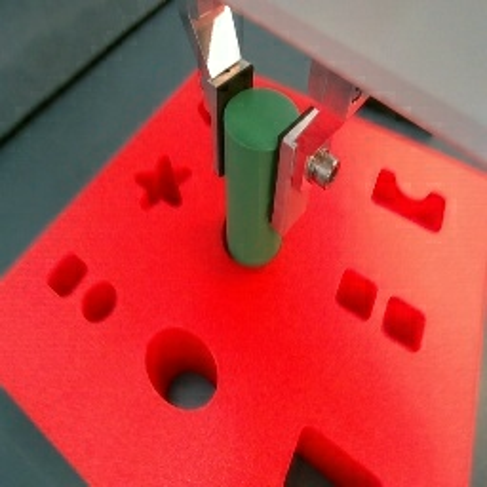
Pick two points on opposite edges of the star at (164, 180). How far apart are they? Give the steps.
Physical size: about 3.2 cm
Edges: (138, 182), (185, 179)
Size in the image = sqrt((185 - 138)^2 + (182 - 179)^2) = 47 px
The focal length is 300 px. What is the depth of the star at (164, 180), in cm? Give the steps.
Depth = focal length * physical size / size in the image = 300 * 3.2 / 47 = 20.4 cm
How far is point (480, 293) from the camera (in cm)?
15.4
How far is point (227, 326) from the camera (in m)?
0.148
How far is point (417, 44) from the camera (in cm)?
6.4
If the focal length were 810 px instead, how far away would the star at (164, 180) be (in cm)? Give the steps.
Depth = focal length * physical size / size in the image = 810 * 3.2 / 47 = 55.1 cm
